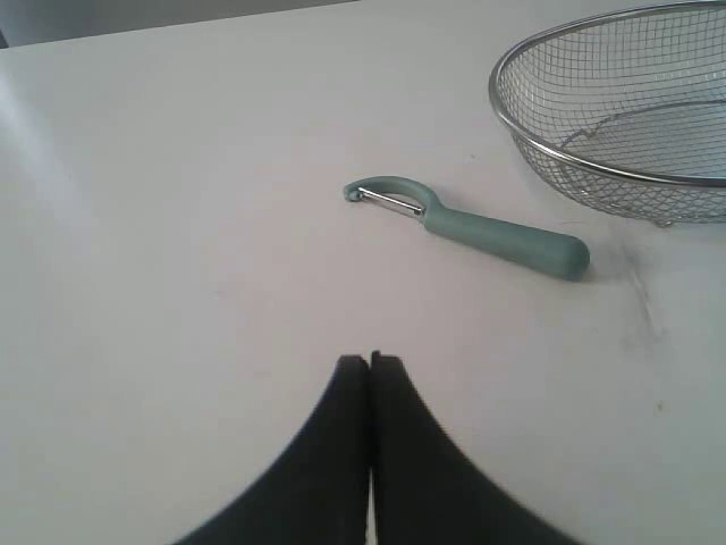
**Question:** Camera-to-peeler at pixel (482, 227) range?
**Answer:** It's 0.324 metres away.

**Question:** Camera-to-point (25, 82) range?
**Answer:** It's 0.590 metres away.

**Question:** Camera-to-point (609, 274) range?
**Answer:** It's 0.312 metres away.

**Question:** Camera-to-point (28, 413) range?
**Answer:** It's 0.271 metres away.

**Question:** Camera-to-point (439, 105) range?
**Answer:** It's 0.475 metres away.

